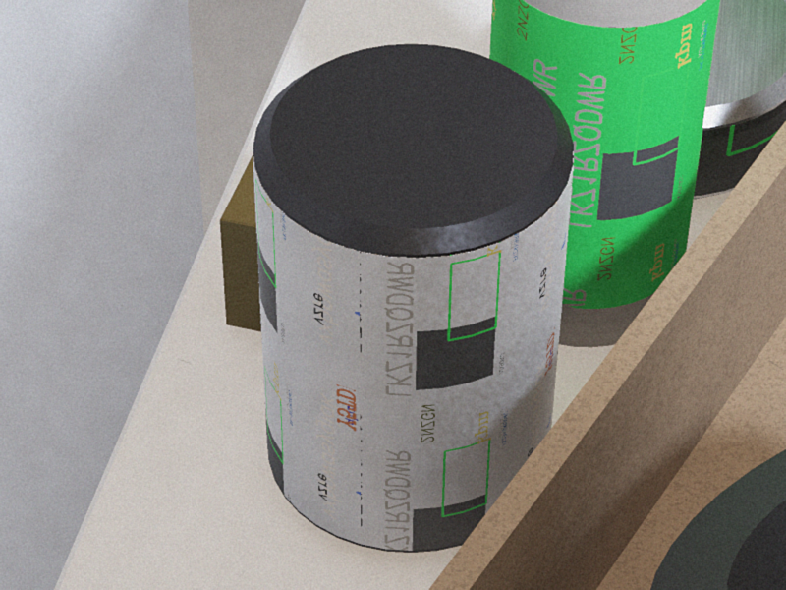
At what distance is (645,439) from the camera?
0.535m

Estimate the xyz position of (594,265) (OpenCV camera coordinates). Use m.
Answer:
(0.054, -0.008, 0.591)

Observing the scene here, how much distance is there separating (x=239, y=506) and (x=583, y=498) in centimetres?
10.5

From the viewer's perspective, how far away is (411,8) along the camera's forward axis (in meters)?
0.725

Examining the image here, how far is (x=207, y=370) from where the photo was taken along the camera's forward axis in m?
0.606

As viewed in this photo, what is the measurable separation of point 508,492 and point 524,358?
0.054 metres

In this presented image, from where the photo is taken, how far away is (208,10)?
1.788 meters

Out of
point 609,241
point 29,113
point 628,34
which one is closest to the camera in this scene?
point 628,34

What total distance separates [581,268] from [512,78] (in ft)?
0.281

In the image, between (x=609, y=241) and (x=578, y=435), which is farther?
(x=609, y=241)

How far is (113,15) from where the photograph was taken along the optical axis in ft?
3.950

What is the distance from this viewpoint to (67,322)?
47.66 inches

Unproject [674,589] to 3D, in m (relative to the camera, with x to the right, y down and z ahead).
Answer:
(0.058, 0.060, 0.453)

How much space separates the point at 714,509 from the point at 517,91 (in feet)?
0.364

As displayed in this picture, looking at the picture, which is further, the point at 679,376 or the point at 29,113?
the point at 29,113

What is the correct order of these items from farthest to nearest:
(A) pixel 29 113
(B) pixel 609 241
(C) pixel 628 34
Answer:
1. (A) pixel 29 113
2. (B) pixel 609 241
3. (C) pixel 628 34

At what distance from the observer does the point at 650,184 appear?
575mm

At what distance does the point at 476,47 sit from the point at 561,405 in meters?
0.158

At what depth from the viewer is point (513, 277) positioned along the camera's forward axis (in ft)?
1.638

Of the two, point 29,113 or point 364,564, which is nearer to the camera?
point 364,564

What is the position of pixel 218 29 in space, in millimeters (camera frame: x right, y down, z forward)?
(-139, -212, 1769)

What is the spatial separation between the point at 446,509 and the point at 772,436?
0.320ft

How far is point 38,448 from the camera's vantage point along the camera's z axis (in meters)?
1.196
